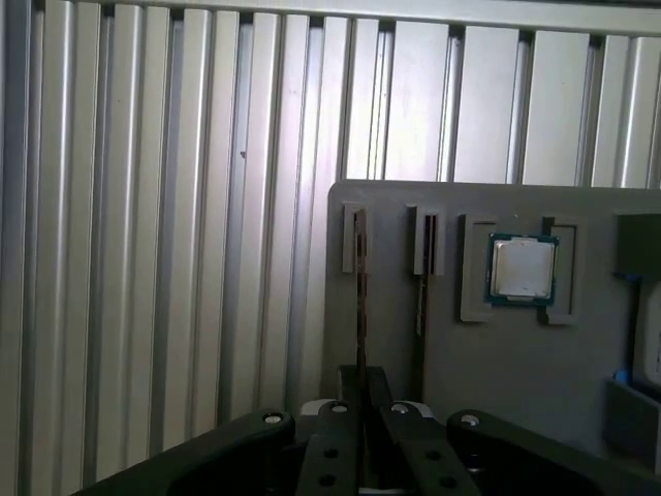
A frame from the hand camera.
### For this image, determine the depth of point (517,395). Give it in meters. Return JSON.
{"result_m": 0.229}

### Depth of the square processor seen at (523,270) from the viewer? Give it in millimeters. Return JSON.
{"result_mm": 214}

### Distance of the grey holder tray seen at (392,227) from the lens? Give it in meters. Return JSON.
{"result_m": 0.225}

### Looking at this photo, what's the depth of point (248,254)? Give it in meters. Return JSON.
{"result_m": 0.234}

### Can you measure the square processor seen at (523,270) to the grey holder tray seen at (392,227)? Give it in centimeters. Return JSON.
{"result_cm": 7.2}

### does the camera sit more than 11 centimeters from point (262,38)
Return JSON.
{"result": true}

